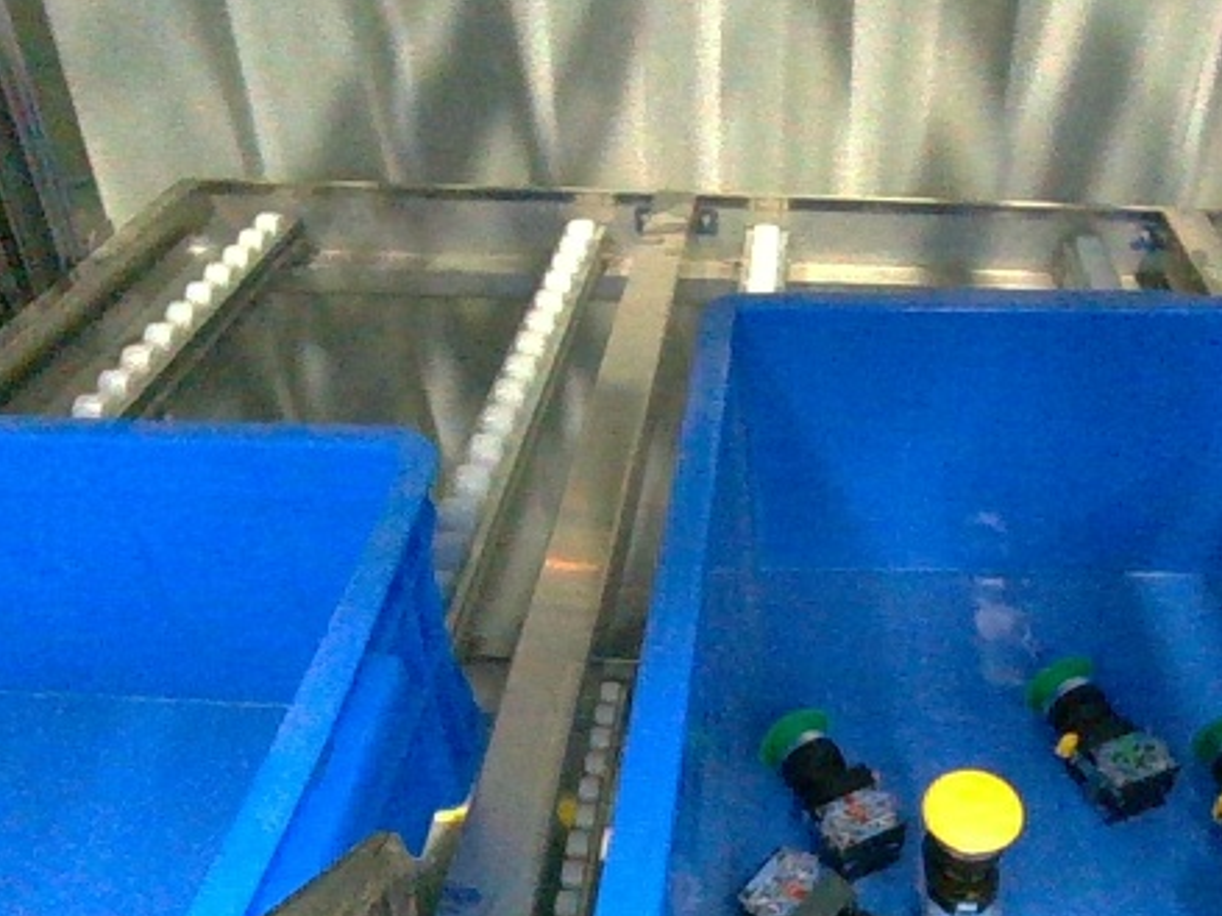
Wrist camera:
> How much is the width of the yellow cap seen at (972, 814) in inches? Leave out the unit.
1.7
